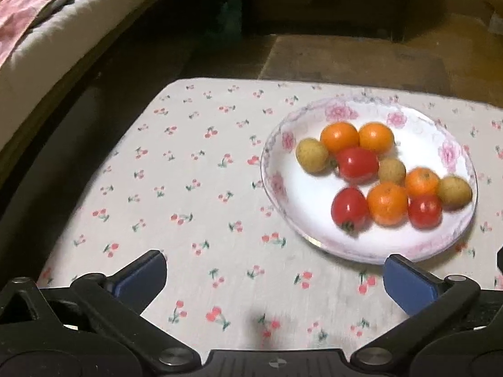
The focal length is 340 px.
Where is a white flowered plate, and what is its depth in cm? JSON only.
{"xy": [301, 197], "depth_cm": 28.0}
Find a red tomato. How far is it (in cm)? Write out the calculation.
Pixel: (424, 210)
Edges: (425, 194), (425, 229)
Apparent size = 229 − 194 = 35 px
True size ≈ 2.7 cm
Distance from the camera = focal length × true size / apparent size = 340 × 2.7 / 35 = 26.2 cm
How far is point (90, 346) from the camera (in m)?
0.056
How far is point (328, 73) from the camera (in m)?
0.446
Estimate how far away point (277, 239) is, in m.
0.265
